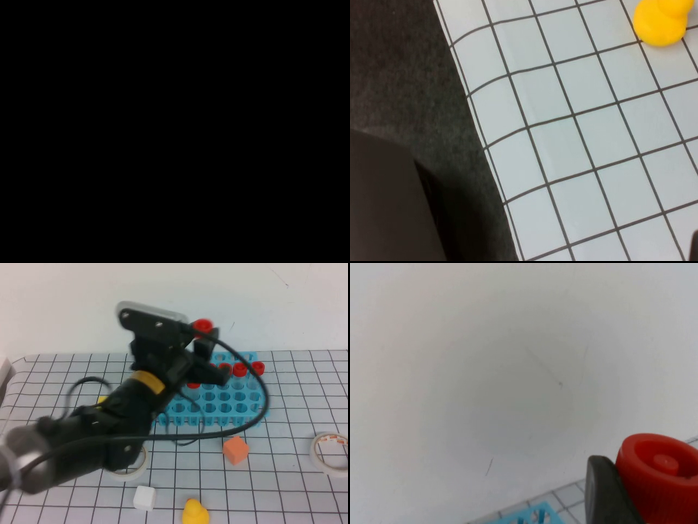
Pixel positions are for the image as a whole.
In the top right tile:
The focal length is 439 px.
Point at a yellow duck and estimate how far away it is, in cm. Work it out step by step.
Location: (664, 12)
Edges: (637, 5), (686, 19)
Span in pixels = √((686 - 637)² + (19 - 5)²) = 51 px
Physical span ≈ 4.4 cm
Depth = focal length · physical span / span in pixels = 439 · 4.4 / 51 = 37.9 cm
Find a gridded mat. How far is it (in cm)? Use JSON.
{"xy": [607, 143], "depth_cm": 36.2}
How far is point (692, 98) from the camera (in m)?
0.38
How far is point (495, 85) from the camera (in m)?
0.36
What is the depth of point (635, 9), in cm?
39.4
